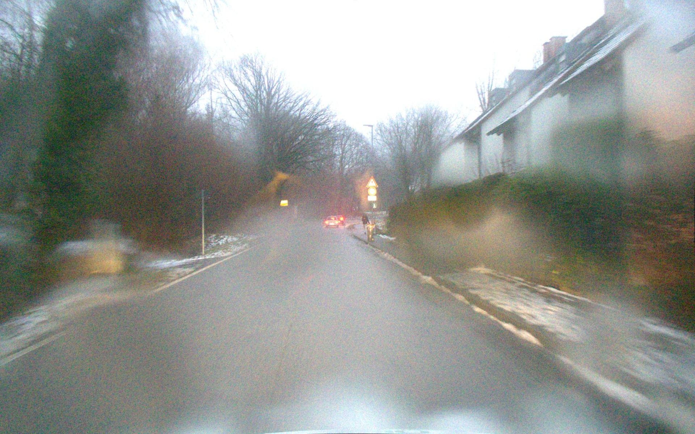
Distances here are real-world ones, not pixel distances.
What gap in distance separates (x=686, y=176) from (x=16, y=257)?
1249 cm

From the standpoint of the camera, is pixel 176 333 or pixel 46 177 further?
pixel 46 177

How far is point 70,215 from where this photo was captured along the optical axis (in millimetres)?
14178

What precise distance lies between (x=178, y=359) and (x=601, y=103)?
13.7m

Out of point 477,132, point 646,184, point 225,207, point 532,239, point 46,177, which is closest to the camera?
point 646,184

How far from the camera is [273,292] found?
1174 centimetres

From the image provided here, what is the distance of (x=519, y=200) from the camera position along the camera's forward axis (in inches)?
494

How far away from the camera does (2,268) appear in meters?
14.6

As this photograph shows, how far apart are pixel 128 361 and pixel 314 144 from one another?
181 ft

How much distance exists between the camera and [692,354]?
20.0 ft

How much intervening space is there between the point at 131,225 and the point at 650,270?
77.0 ft

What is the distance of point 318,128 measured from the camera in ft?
194

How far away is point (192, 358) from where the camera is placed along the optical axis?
6.51 m

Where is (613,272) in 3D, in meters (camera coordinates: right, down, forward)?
(3.94, 0.85, 8.88)

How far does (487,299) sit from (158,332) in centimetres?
533

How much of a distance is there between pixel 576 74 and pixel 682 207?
37.5ft

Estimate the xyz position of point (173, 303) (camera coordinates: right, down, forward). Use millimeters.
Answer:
(-3190, 1531, 10356)

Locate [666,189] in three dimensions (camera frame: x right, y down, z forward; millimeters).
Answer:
(3750, -270, 6996)

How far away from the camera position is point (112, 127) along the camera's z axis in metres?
15.0

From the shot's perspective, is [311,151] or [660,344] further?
[311,151]

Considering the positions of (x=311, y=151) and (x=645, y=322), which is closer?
(x=645, y=322)

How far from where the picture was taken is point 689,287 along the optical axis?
280 inches

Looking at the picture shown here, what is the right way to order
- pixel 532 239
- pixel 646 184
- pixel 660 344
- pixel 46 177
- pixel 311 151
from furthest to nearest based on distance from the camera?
pixel 311 151 → pixel 46 177 → pixel 532 239 → pixel 646 184 → pixel 660 344
